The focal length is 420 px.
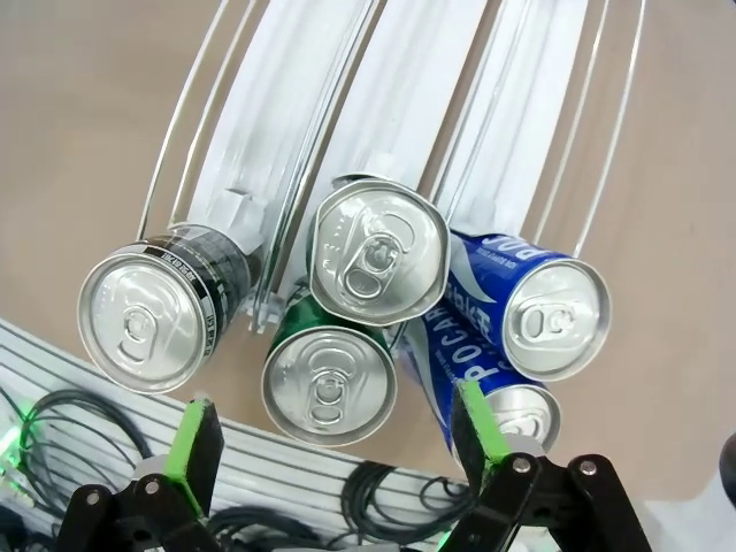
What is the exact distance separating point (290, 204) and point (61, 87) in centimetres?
21.0

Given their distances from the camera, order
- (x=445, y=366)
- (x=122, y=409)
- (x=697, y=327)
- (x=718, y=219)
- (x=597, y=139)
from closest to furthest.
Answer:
(x=445, y=366)
(x=597, y=139)
(x=718, y=219)
(x=697, y=327)
(x=122, y=409)

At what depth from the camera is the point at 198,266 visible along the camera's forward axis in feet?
0.477

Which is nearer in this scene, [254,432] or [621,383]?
[621,383]

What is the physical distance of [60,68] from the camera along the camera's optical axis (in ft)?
0.737

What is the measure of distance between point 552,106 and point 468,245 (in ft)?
0.472

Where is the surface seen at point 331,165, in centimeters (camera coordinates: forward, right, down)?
(25.9, -2.4, -7.7)

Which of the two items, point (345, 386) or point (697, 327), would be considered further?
point (697, 327)

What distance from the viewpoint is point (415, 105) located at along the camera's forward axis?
10.09 inches

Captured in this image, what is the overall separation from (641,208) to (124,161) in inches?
15.91

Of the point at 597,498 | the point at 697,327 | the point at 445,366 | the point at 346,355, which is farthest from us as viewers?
the point at 697,327

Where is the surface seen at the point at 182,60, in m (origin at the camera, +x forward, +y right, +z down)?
(0.238, -0.128, -0.155)

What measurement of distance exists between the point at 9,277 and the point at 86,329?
23.2cm

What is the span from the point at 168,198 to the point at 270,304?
0.103m

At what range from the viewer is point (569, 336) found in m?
0.155

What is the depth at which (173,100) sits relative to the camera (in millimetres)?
245

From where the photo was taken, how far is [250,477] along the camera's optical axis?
0.483 metres

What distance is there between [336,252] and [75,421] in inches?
19.92

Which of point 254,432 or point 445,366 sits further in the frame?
point 254,432

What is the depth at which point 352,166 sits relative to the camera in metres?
0.261

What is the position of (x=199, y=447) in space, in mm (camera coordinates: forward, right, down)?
(109, -50, 47)

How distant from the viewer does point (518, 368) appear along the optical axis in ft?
0.509

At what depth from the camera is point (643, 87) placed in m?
0.272
